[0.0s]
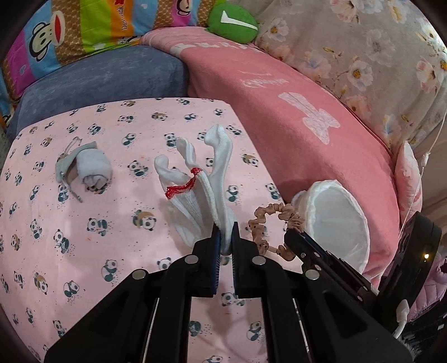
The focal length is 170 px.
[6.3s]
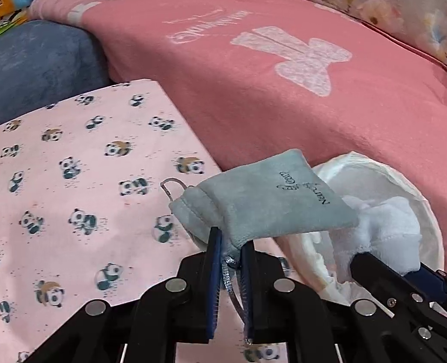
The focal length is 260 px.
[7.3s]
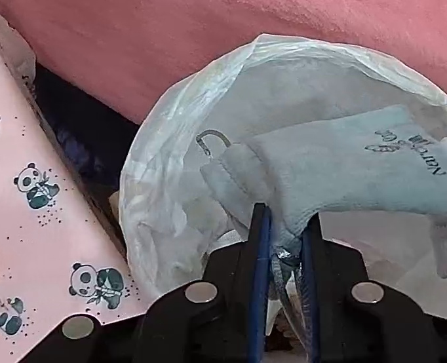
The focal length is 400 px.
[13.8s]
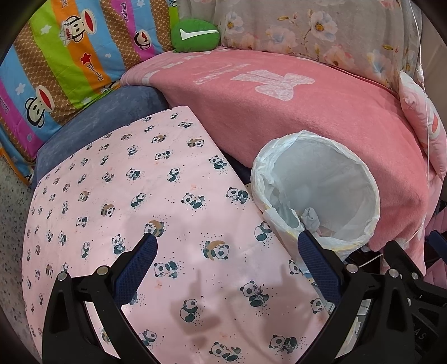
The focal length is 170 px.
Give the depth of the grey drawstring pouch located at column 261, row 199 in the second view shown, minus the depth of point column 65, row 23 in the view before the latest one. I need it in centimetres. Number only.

-28.4

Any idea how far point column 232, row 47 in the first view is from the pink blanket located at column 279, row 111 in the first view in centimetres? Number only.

55.3

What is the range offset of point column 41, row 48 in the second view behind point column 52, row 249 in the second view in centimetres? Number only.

25.9

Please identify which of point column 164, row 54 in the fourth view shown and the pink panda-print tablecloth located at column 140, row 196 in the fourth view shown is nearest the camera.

pink panda-print tablecloth located at column 140, row 196 in the fourth view shown

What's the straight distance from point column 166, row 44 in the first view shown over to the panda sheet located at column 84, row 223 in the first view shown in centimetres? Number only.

77.1

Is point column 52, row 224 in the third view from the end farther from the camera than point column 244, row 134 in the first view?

No

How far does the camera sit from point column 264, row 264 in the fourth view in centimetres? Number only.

19.7

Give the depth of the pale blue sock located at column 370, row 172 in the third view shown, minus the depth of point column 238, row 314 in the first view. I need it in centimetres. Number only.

-6.6

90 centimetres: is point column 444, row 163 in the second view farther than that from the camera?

No

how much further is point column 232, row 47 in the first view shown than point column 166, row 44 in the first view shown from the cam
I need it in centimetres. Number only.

11.9

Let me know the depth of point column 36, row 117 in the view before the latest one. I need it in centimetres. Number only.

30.2

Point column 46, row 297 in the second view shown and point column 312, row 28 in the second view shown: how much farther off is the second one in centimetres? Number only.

37.9

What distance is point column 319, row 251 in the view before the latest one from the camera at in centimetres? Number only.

9.7

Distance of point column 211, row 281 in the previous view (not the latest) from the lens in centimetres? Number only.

9.1

